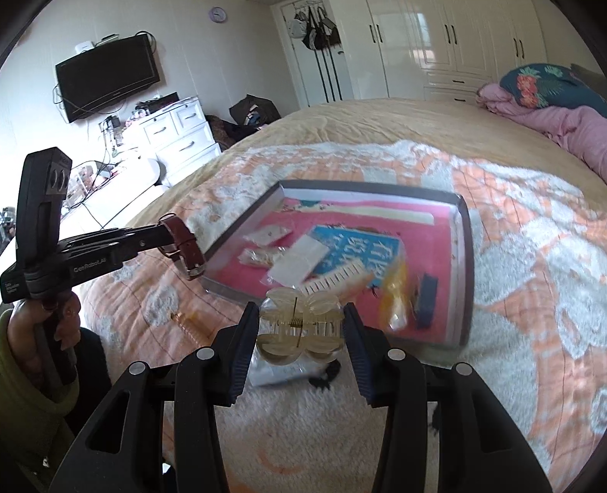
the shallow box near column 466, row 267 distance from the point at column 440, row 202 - 12.6 centimeters
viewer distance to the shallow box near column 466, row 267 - 20.1 centimeters
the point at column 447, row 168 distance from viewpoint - 34.6 centimeters
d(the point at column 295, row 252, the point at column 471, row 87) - 265.9 centimeters
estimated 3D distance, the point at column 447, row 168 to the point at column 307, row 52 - 330.7 centimeters
